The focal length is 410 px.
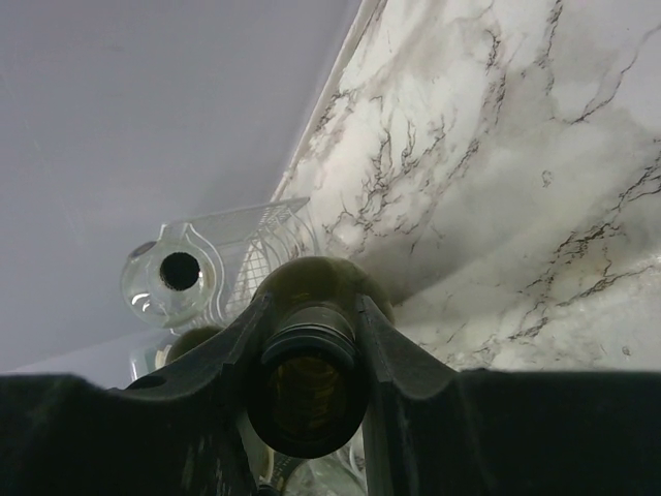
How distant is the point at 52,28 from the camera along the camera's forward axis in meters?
0.246

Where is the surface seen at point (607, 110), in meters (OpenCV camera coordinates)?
(0.112, -0.057, 0.163)

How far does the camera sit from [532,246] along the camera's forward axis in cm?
20.7

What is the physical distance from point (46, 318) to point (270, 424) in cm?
75.0

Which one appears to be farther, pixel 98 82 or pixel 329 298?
pixel 98 82

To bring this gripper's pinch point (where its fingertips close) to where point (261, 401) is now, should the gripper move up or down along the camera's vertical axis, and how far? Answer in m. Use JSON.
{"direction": "down", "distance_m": 0.018}

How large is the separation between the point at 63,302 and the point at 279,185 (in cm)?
41.9

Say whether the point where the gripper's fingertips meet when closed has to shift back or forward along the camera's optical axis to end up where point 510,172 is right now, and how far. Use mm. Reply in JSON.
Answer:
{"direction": "forward", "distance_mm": 60}

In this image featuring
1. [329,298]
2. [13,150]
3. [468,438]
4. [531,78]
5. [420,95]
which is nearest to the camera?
[468,438]

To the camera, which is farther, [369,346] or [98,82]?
[98,82]

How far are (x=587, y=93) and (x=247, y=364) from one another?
0.570 ft

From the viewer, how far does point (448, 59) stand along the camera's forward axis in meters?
0.230

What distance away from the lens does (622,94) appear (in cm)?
15.7

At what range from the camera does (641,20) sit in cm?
14.8

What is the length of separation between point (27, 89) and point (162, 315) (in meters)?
0.217

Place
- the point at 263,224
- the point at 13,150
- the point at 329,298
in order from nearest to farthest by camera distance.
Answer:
the point at 329,298 < the point at 13,150 < the point at 263,224

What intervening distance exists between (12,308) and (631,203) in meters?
0.750

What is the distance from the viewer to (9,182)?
35.7cm

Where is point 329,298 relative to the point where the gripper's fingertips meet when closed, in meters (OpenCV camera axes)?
(0.004, -0.001, 0.012)

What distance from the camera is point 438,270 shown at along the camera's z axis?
275mm

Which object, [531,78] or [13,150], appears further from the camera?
[13,150]

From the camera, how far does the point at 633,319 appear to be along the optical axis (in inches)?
6.69

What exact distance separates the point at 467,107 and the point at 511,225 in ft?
0.231

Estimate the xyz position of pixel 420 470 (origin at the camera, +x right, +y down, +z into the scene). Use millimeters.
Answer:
(13, 34, 62)

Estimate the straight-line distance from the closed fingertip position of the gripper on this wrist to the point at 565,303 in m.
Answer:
0.128

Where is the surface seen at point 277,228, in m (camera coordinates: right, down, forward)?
(-0.074, -0.029, 0.534)

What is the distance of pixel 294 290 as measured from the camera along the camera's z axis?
0.170 meters
